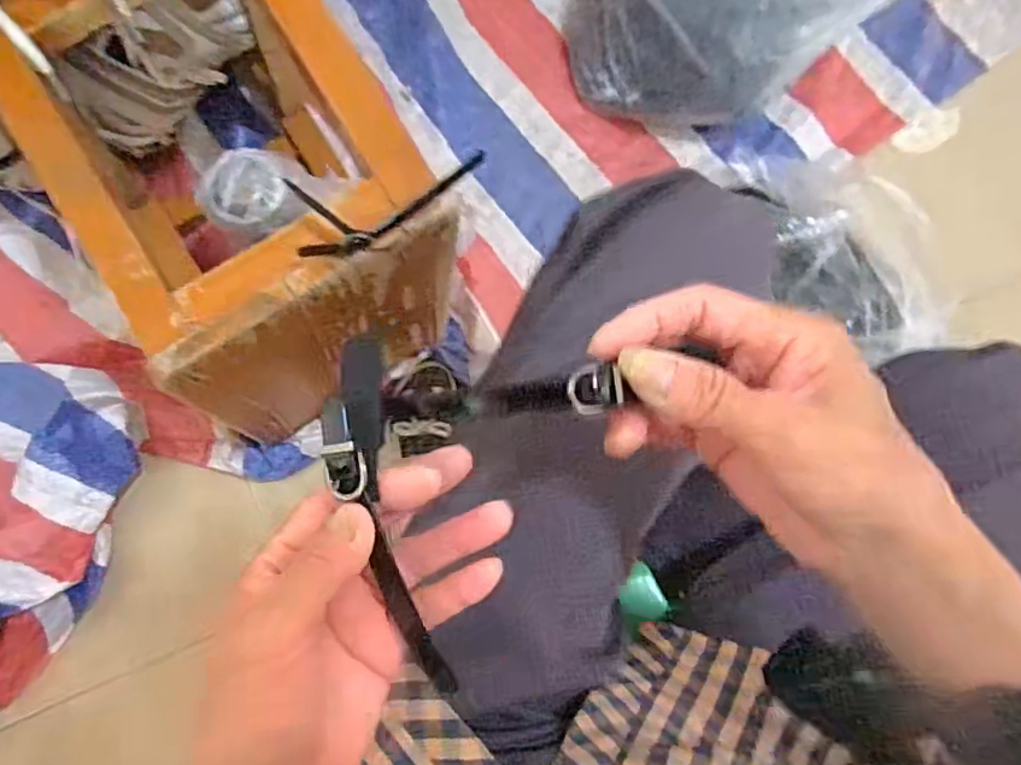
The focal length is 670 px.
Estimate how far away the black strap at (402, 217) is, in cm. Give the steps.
Edge pixels: (284, 183), (484, 153)
True size ~ 12.5 cm
Size in pixels = sqrt((484 - 284)**2 + (183 - 153)**2) = 202 px
Depth = focal length * true size / size in pixels = 670 * 12.5 / 202 = 41.5 cm
